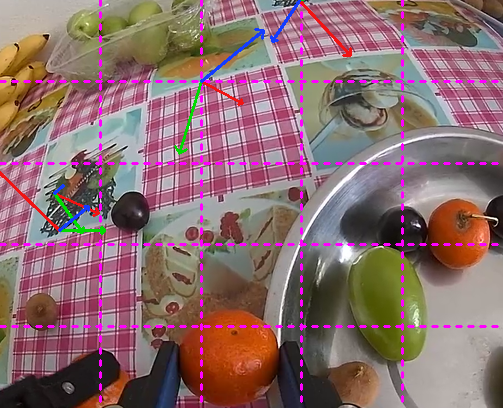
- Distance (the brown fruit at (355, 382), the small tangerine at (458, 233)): 3.5 inches
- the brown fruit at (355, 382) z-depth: 5.0 inches
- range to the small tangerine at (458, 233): 5.6 inches
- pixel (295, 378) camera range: 3.4 inches
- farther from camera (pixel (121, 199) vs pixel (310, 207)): pixel (121, 199)
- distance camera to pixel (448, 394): 5.0 inches
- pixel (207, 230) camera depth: 8.1 inches
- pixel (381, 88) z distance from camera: 9.4 inches
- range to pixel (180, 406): 6.0 inches
